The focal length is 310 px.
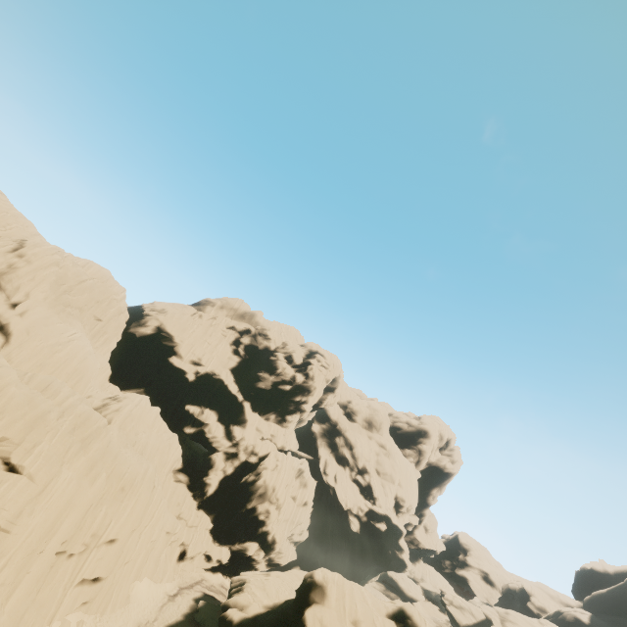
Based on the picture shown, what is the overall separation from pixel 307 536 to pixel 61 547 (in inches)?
1595

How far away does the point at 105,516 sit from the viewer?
25.5 m

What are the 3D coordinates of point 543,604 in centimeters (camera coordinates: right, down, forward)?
(5006, 6351, 6831)

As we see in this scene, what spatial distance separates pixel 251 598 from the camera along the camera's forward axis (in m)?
27.8

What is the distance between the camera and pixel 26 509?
18312 mm

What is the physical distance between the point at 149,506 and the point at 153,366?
26.2 metres

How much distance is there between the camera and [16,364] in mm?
27578

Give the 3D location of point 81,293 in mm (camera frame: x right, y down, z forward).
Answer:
(-30209, -2619, 40875)

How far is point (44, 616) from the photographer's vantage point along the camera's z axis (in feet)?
68.5

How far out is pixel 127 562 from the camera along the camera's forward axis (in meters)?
29.0

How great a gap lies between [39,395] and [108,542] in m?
13.3

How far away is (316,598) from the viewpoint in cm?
2345

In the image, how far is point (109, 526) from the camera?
25359 mm

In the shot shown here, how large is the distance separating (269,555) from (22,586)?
36255 mm

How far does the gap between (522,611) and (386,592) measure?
1183 inches

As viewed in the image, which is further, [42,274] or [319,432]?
[319,432]

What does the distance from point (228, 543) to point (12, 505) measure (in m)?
34.4

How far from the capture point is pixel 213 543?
43.1 metres

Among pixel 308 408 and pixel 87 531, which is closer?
pixel 87 531

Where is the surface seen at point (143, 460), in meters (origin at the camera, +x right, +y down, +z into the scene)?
(-17.22, 14.94, 31.77)

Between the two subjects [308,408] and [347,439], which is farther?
[347,439]

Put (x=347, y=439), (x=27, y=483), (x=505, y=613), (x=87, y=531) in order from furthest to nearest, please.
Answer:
(x=347, y=439)
(x=505, y=613)
(x=87, y=531)
(x=27, y=483)

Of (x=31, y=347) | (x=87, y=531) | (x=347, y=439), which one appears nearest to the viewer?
(x=87, y=531)
